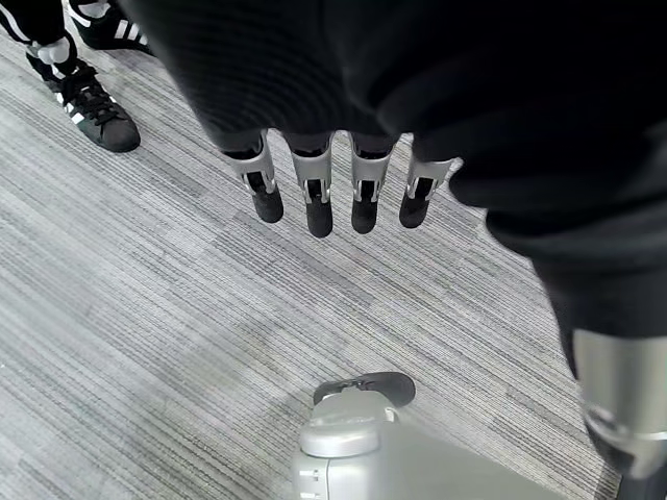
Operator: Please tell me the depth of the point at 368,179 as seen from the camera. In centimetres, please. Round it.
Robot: 15
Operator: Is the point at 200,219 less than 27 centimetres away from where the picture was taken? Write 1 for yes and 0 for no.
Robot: 0
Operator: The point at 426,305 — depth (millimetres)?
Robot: 611
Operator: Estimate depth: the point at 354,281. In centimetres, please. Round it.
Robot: 61
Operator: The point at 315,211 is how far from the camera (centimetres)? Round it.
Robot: 17
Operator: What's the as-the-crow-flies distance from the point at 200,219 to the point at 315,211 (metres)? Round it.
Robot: 0.51
